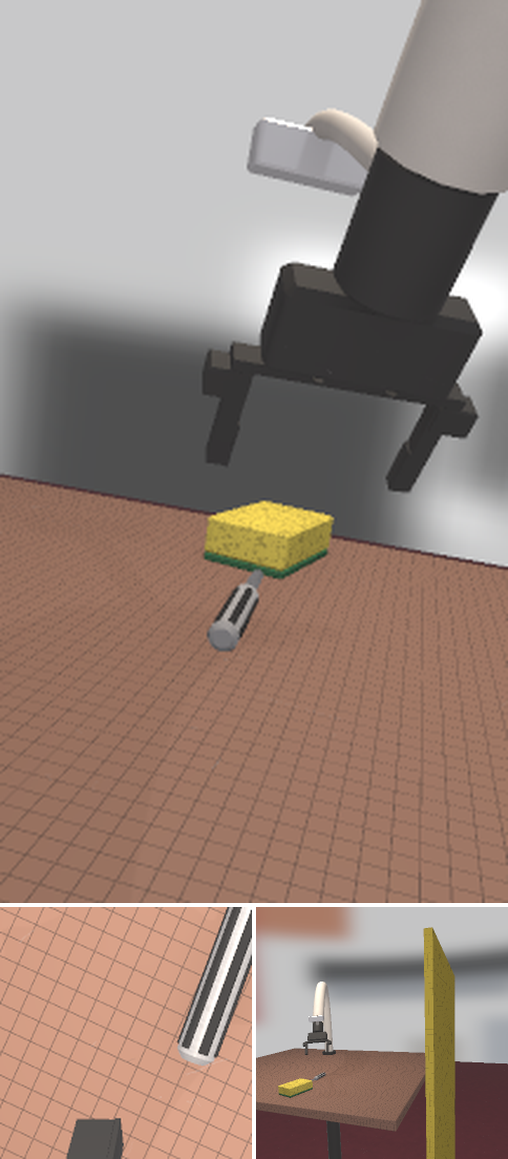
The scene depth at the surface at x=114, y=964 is 0.250 m.
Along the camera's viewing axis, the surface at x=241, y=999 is 0.240 m out.
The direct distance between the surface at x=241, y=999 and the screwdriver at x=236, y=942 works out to 0.029 m.
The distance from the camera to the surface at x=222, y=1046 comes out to 0.243 m.
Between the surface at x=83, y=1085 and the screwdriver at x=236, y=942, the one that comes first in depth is the screwdriver at x=236, y=942.
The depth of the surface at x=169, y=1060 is 0.248 m.
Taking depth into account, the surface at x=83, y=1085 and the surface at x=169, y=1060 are 0.040 m apart.
